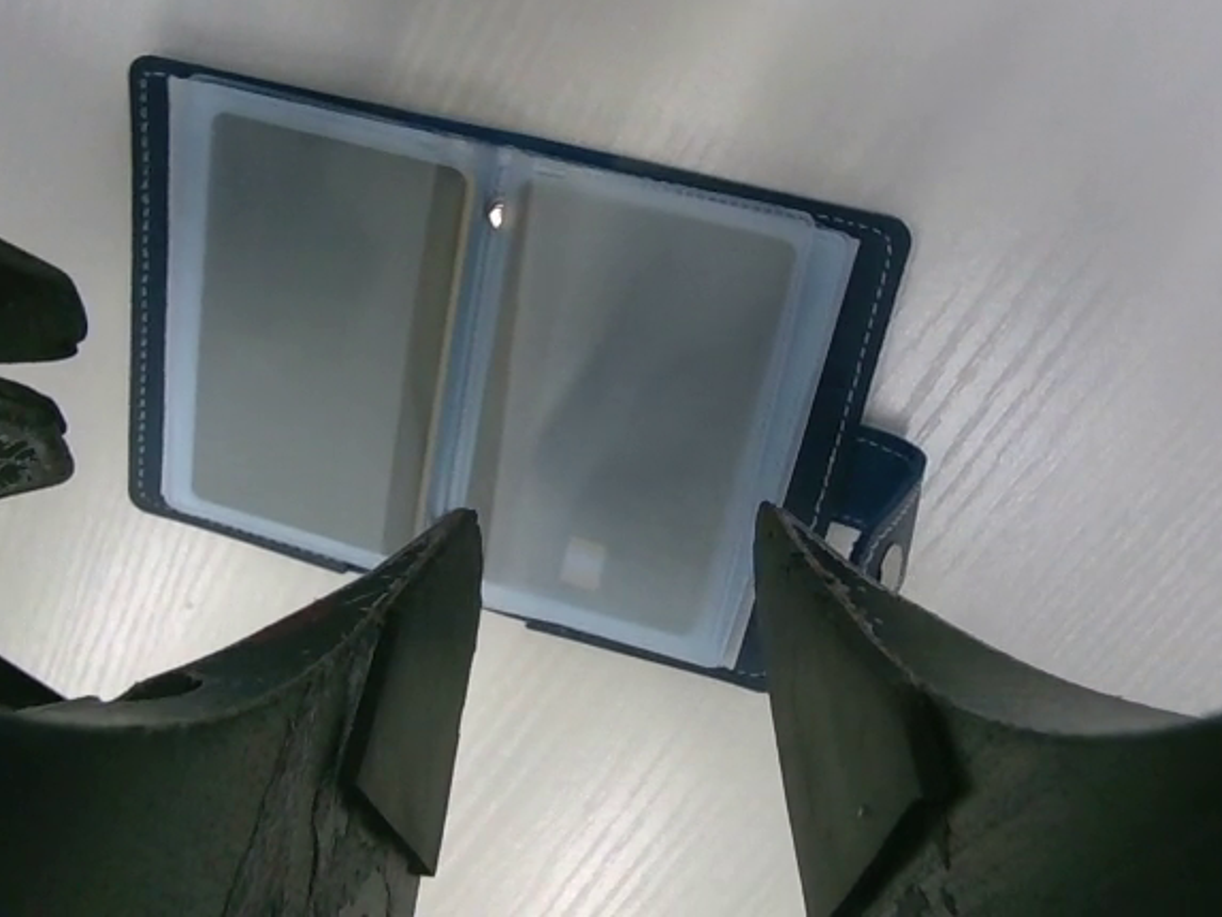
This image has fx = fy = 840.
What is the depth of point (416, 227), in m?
0.164
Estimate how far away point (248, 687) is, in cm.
7.2
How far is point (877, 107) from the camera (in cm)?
15.0
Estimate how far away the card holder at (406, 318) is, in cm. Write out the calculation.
True span ≈ 16.0 cm
Opposite edges: (134, 295), (849, 457)
Apparent span = sqrt((849 - 134)^2 + (457 - 295)^2) = 733 px
Depth = focal length * true span / apparent span = 840 * 16.0 / 733 = 18.3 cm
